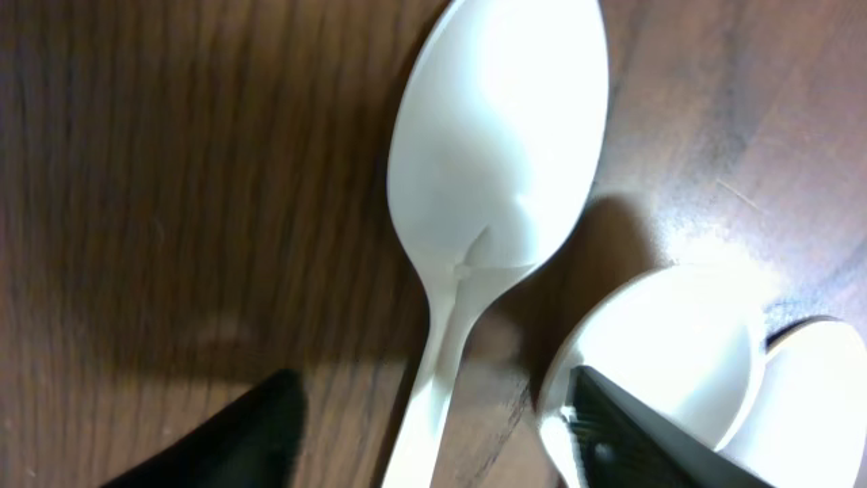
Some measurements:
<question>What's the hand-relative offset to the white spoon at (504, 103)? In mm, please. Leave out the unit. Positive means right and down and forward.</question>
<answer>[14, -61, 11]</answer>
